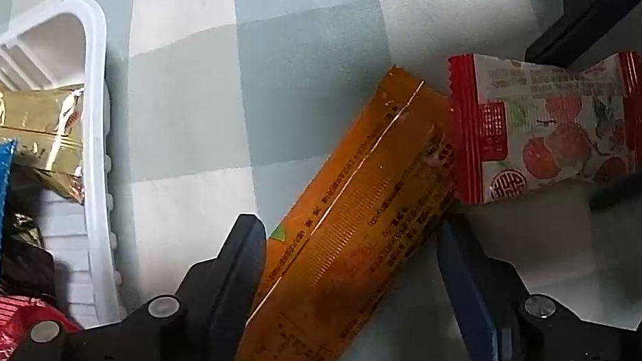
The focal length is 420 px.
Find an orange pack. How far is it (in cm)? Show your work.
Location: (383, 188)
Edge pixels: (288, 213), (388, 285)
Span in pixels = √((388 - 288)² + (285 - 213)²) = 123 px
Real span ≈ 4.0 cm
Depth = focal length · real span / span in pixels = 420 · 4.0 / 123 = 13.7 cm
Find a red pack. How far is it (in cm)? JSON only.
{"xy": [531, 127], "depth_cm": 11.4}
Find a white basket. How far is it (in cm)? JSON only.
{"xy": [54, 46], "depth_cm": 15.7}
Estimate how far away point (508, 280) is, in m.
0.087
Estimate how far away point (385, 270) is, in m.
0.127
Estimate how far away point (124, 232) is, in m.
0.154
